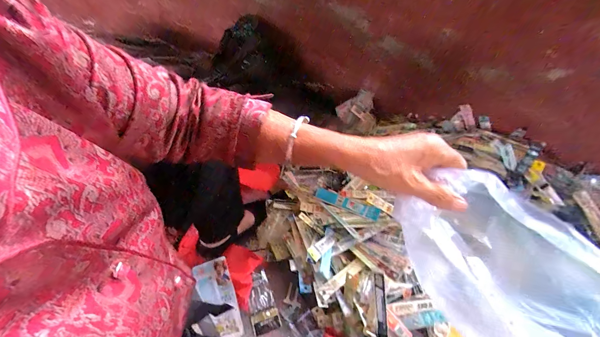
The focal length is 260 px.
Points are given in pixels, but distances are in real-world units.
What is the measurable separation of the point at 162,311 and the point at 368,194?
0.570m

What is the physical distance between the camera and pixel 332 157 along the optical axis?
0.880 feet

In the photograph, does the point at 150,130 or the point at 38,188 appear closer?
the point at 38,188

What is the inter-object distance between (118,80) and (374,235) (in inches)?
22.80

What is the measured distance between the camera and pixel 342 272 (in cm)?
57.7

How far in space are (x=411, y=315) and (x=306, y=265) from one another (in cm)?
25.3

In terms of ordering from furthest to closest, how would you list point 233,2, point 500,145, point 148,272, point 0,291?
point 233,2 > point 500,145 > point 148,272 > point 0,291

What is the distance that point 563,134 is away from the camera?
2.678 feet

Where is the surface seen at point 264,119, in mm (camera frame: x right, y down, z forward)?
(-38, -51, 278)

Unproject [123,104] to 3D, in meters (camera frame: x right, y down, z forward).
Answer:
(-0.151, -0.055, 0.227)

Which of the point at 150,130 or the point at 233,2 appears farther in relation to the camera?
the point at 233,2

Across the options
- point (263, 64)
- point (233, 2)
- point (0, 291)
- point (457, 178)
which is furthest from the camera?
point (263, 64)

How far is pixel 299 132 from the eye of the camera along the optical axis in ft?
0.910

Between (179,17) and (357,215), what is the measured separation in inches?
39.78

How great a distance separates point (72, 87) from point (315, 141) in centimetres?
19.4

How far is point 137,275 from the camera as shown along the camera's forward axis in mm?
204

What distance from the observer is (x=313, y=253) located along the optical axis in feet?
1.702

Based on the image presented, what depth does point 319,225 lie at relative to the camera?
646 mm

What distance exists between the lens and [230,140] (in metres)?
0.285

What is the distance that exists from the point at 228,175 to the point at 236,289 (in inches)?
10.52

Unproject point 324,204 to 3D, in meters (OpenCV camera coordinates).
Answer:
(0.066, 0.097, 0.706)

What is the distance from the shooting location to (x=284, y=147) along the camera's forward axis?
28.0 centimetres

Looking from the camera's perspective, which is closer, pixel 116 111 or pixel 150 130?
pixel 116 111
